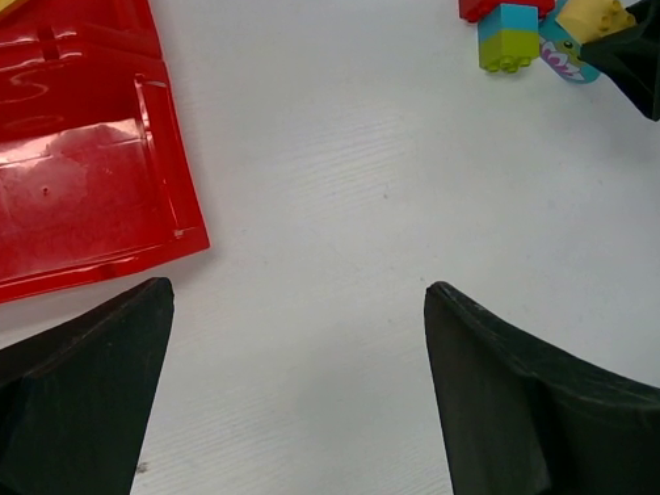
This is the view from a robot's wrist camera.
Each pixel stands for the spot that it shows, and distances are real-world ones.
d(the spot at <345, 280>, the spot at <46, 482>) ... 29 cm
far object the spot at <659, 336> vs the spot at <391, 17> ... The spot at <659, 336>
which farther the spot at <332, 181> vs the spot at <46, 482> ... The spot at <332, 181>
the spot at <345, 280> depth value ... 37 cm
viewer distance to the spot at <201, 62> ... 34 cm
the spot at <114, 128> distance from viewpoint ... 32 cm
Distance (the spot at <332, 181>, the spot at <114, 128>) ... 15 cm
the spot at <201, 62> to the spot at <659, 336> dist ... 44 cm
